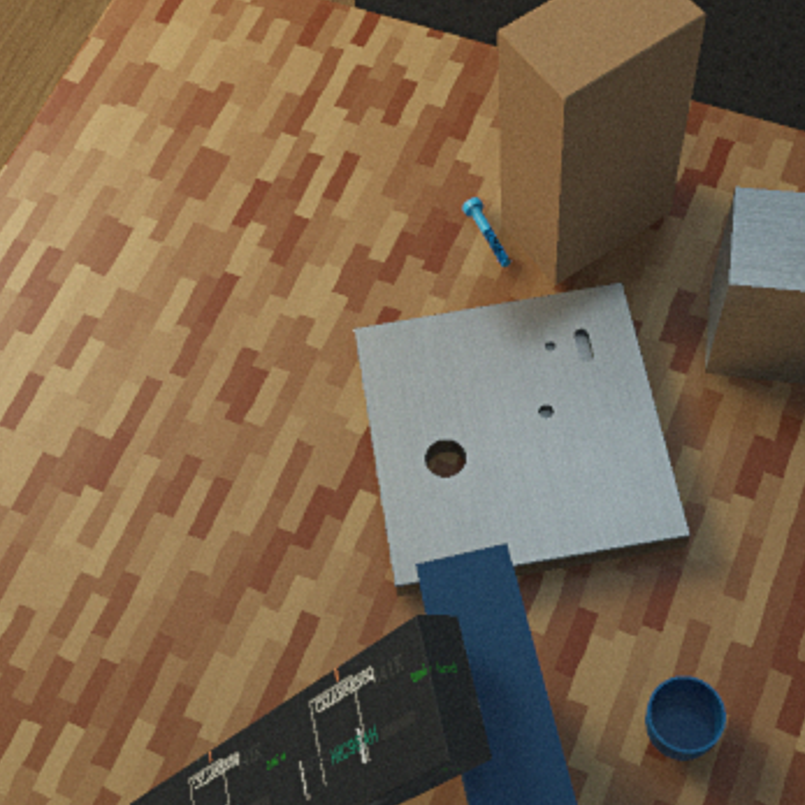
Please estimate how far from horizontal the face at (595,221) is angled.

Approximately 90°

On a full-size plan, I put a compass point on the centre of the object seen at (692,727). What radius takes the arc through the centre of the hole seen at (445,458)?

Approximately 16.8 cm

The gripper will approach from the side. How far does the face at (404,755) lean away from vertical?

Approximately 39°

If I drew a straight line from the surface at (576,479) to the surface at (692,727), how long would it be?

Approximately 12.9 cm

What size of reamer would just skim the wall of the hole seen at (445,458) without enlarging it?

Approximately 2.1 cm

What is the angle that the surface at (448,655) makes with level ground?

Approximately 39°

